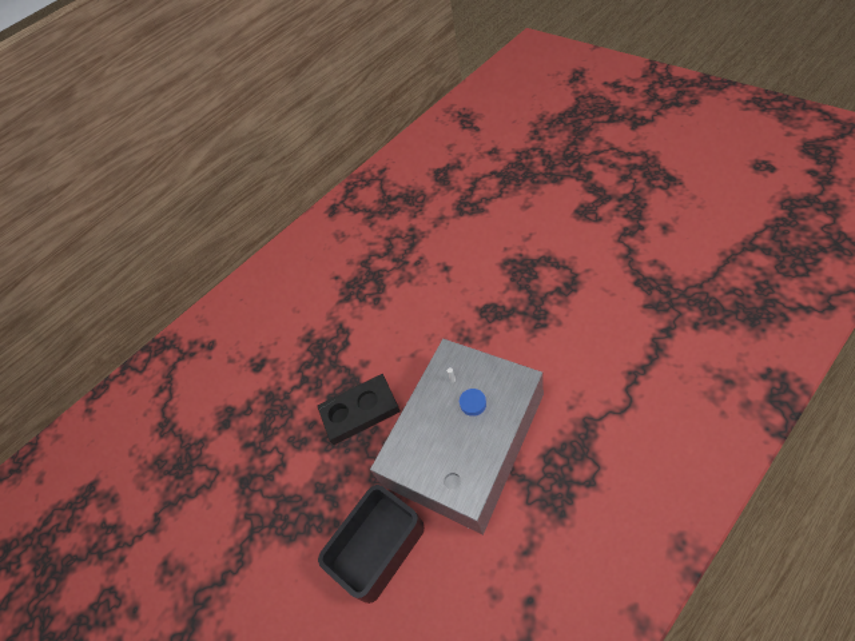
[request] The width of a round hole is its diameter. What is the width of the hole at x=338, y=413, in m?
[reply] 0.02 m
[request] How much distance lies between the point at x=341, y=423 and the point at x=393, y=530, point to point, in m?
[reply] 0.10 m
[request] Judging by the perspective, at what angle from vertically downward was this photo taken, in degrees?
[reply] 36°
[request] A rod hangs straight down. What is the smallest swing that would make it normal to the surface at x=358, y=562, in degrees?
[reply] 0°
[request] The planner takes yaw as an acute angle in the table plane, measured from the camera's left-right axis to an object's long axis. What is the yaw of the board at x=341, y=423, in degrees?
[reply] 24°
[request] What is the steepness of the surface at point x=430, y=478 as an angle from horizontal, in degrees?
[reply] 0°
